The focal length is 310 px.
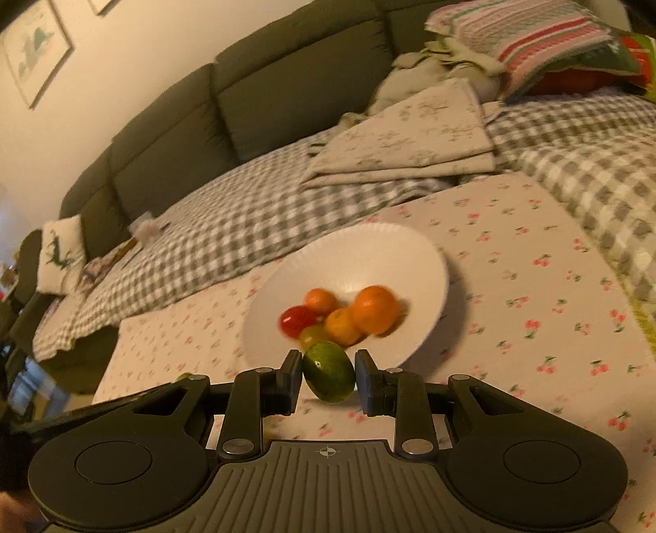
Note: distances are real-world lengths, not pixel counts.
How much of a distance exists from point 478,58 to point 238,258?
1.774 ft

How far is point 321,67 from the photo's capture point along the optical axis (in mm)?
712

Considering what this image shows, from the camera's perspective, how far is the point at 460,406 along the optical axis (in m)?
0.072

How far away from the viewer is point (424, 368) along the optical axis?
9.30 inches

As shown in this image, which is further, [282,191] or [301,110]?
[301,110]

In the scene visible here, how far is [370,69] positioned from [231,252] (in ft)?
2.066

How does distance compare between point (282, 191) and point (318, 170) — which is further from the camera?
point (282, 191)

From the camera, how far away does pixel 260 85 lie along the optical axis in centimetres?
78.3

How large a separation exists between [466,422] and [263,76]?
3.286 ft

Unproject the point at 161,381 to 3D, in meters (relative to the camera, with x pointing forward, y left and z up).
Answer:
(0.386, 0.246, -0.144)

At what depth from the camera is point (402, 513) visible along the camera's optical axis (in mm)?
39

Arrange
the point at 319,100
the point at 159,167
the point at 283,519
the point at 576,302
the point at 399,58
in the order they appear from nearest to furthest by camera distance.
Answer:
1. the point at 283,519
2. the point at 576,302
3. the point at 399,58
4. the point at 319,100
5. the point at 159,167

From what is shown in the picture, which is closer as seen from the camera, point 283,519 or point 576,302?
point 283,519

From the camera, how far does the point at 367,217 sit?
399 mm

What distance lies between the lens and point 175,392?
0.079 m

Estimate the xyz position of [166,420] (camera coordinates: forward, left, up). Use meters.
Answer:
(0.062, 0.040, -0.033)

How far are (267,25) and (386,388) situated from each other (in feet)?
3.680

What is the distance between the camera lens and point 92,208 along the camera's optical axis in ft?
3.400

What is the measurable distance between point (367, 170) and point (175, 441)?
434 mm

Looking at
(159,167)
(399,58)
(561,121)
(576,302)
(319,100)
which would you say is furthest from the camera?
(159,167)

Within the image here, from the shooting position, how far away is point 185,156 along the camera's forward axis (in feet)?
2.987

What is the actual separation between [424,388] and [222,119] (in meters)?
1.055

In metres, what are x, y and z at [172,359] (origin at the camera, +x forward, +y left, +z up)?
(0.411, 0.236, -0.114)
